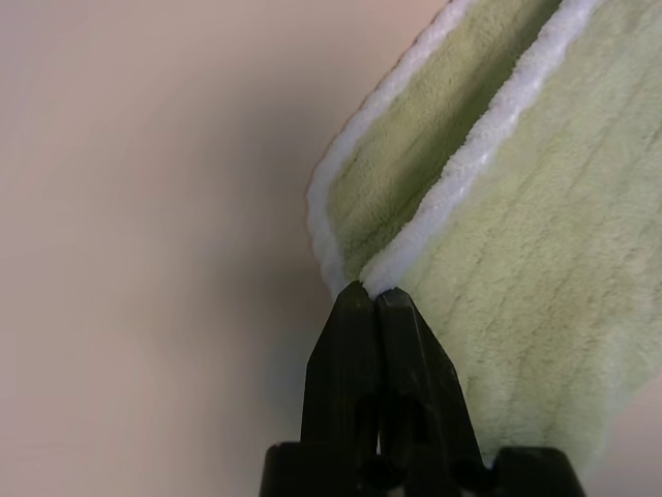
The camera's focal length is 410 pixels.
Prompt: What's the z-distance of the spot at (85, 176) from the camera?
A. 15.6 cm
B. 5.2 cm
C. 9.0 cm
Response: A. 15.6 cm

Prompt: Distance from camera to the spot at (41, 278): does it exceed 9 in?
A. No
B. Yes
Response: A. No

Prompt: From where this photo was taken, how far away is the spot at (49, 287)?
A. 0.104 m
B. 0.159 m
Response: B. 0.159 m

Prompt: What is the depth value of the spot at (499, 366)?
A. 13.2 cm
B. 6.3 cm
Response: A. 13.2 cm

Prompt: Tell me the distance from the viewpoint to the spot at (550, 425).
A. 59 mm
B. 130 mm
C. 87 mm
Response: B. 130 mm

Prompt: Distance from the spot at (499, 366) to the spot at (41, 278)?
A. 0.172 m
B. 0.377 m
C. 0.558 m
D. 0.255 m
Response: A. 0.172 m

